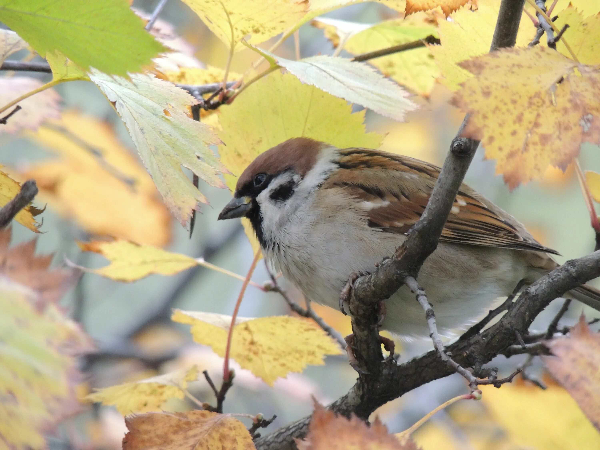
> distance camera the yellow leaf near <285, 121>
a: 14.6 cm
b: 27.0 cm
b
> how wide the yellow leaf near <285, 121> is?
a: 2.1 cm
b: 4.3 cm
c: 1.0 cm
d: 0.5 cm
b
> What size is the pale yellow leaf near <263, 342> along its longest edge?
a: 17.8 cm
b: 9.6 cm
c: 5.1 cm
c
> The green leaf near <349, 82> and the pale yellow leaf near <263, 342>: which is further from the camera?
a: the pale yellow leaf
b: the green leaf
a
> What's the end-to-end length of the leaf stem near <235, 315>?
a: 2.4 cm
b: 4.0 cm
b
> dist the pale yellow leaf near <263, 342> to the leaf stem near <235, 315>?
a: 1.3 cm
b: 2.9 cm
a
